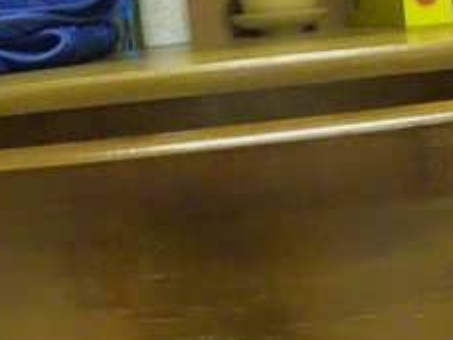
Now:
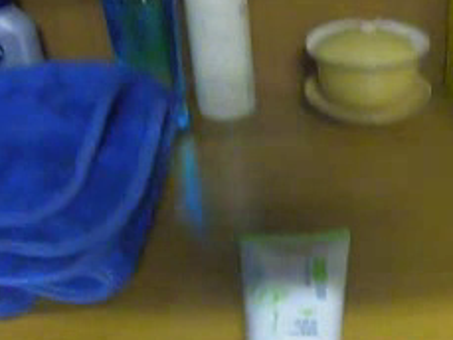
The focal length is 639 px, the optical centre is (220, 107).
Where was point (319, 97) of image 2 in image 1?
[241, 16]
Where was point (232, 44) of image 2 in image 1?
out of view
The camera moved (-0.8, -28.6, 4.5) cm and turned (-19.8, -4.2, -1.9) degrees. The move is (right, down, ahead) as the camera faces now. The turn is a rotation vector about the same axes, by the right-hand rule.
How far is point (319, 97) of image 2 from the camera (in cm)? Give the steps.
Match in image 1: (241, 16)
Lens distortion: too large to triangulate
Depth by eye ≈ 49.3 cm
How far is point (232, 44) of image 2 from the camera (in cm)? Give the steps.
Match in image 1: out of view, so can't triangulate
Depth by eye ≈ 47.5 cm
